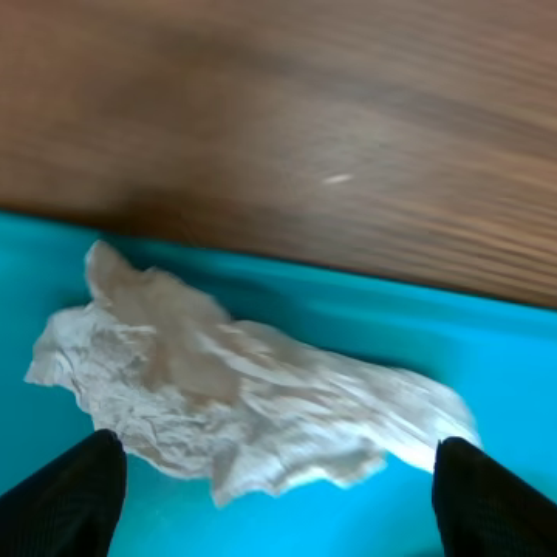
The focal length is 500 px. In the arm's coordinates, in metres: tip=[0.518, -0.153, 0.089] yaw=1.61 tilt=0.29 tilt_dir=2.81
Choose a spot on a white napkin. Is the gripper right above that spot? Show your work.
White napkin: at (243, 409)
Spot straight below the gripper: (255, 345)
Offset right in the image ≈ -0.005 m
Offset up in the image ≈ -0.019 m
Image right, in the arm's axes = (cos(yaw), sin(yaw)) = (cos(1.61), sin(1.61)) = (-0.039, 0.999)
Image up, in the arm's axes = (-sin(yaw), cos(yaw)) = (-0.999, -0.039)
Move = offset right × image right + offset up × image up = -0.005 × (-0.039, 0.999) + (-0.019) × (-0.999, -0.039) = (0.019, -0.004) m
Target = tip + move = (0.518, -0.153) + (0.019, -0.004) = (0.537, -0.157) m
Distance to move = √(0.019² + (-0.004)²) = 0.019 m
Lined up (within 0.02 m)? 0.019 < 0.02, so yes
